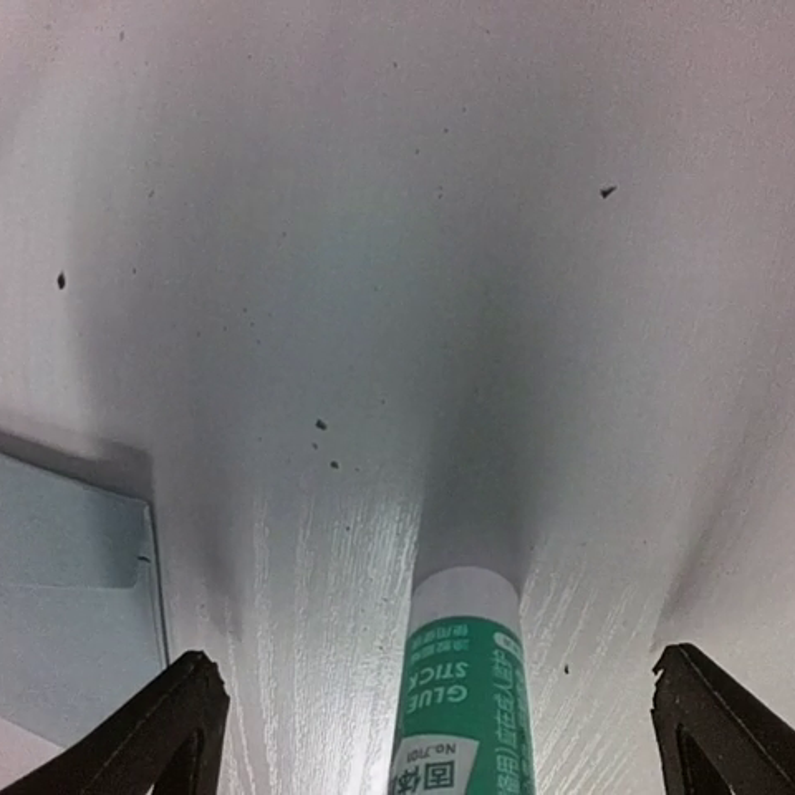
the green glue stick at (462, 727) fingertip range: 26 mm
